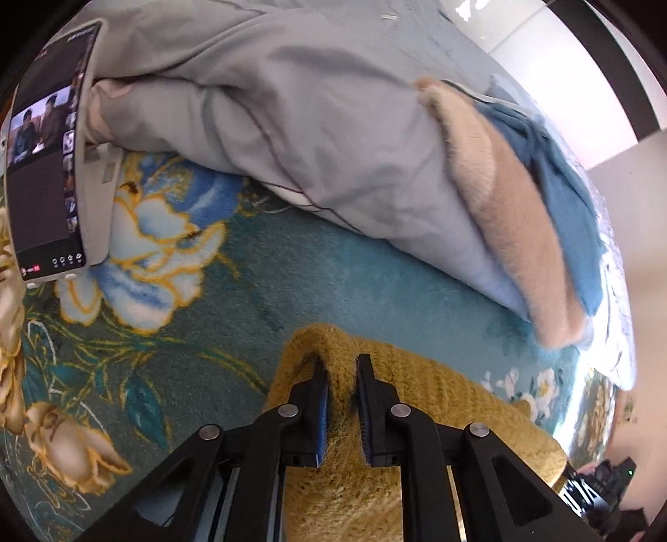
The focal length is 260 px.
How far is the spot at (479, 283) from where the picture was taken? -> 0.246 m
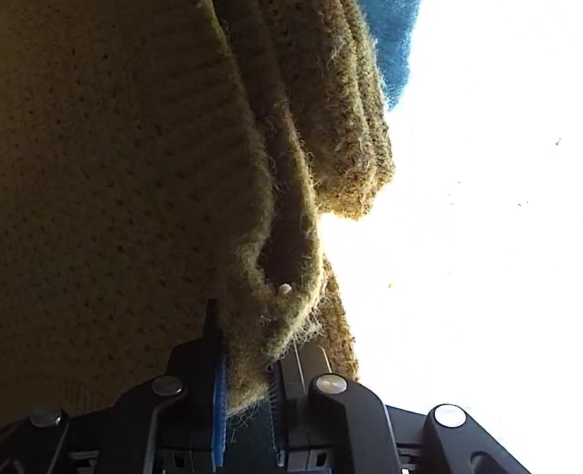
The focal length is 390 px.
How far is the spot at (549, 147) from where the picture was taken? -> 0.130 m
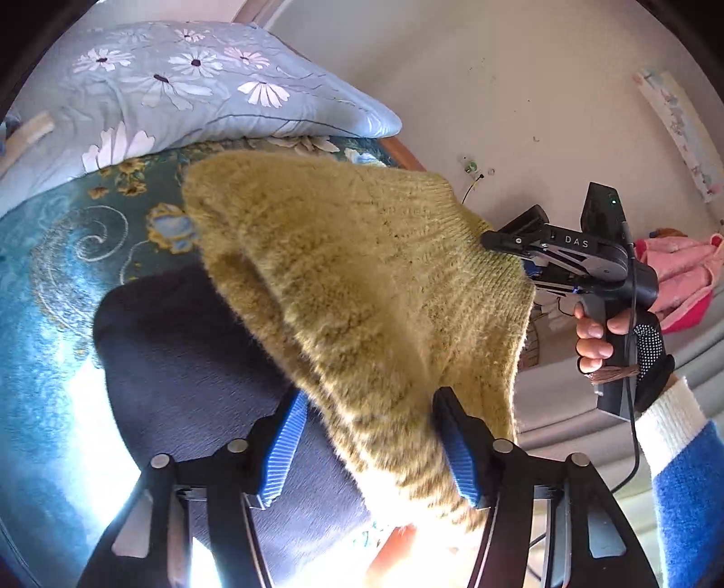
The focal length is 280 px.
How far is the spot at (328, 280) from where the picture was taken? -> 0.102 m
